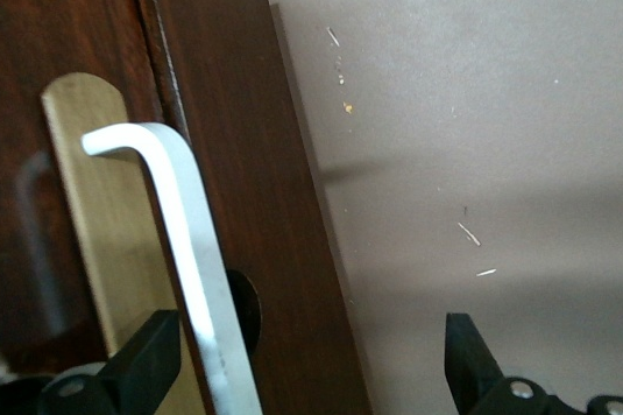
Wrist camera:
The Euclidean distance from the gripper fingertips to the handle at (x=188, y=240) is 61 mm.
